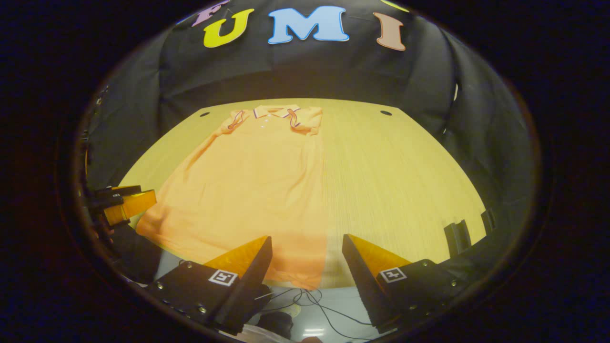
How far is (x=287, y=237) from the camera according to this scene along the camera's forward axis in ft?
0.573

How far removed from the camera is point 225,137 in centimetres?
35.9

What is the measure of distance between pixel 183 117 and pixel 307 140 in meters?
0.952

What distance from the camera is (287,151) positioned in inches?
12.10

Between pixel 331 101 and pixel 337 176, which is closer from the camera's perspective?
pixel 337 176

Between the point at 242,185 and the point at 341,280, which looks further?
the point at 242,185

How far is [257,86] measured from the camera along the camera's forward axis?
58.9 centimetres

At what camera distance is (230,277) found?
61 mm

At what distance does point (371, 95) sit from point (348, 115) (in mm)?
293

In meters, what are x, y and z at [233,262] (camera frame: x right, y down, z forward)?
(-0.053, 0.072, 0.084)

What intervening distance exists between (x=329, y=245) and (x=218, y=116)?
0.653 m

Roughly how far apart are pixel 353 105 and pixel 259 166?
52.1 cm

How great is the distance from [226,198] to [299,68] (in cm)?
65.6

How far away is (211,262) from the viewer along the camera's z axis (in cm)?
7.7

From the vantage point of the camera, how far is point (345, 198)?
0.220 m

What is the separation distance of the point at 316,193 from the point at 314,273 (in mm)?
129

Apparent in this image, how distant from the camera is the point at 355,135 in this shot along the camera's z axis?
1.194 feet

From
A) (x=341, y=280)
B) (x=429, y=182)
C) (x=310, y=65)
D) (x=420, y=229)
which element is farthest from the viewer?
(x=310, y=65)

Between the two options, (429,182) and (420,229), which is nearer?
(420,229)

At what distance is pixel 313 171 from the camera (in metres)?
0.263

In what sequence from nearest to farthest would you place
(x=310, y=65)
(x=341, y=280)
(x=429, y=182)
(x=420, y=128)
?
1. (x=341, y=280)
2. (x=429, y=182)
3. (x=420, y=128)
4. (x=310, y=65)

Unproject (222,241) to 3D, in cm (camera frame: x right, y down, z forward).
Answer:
(-11.0, 10.0, 16.3)

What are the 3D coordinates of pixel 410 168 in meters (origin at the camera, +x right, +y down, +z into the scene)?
(0.221, -0.018, 0.268)
